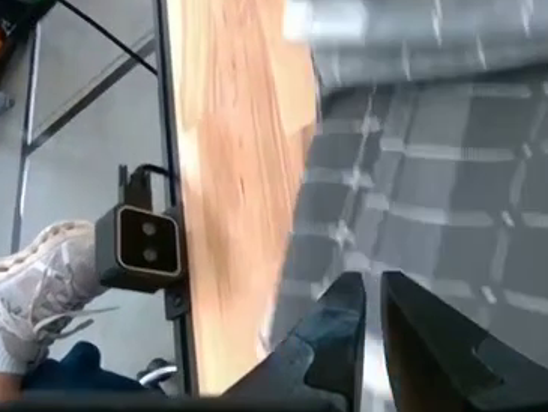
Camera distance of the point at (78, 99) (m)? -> It's roughly 2.220 m from the lens.
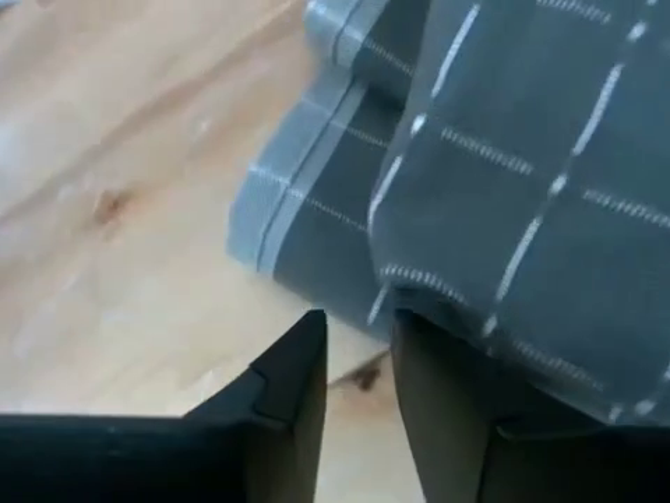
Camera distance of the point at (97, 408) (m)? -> It's roughly 0.157 m from the lens.
